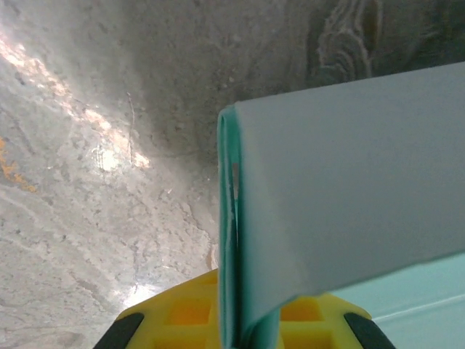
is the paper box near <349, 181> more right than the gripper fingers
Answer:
yes
